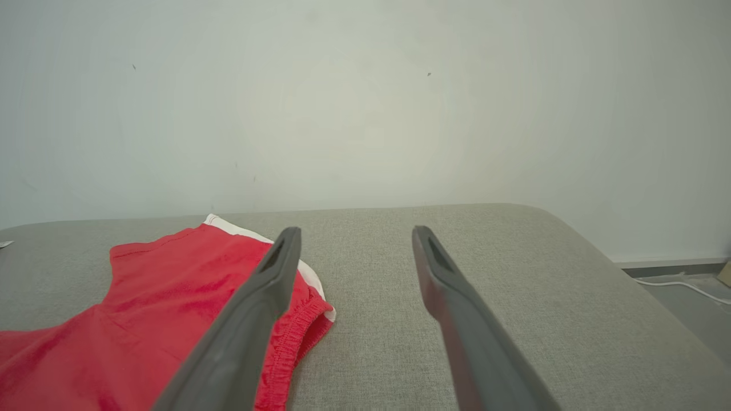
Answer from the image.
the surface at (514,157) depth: 58.2 cm
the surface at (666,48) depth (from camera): 48.4 cm
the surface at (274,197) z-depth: 62.9 cm
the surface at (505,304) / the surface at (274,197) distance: 50.6 cm
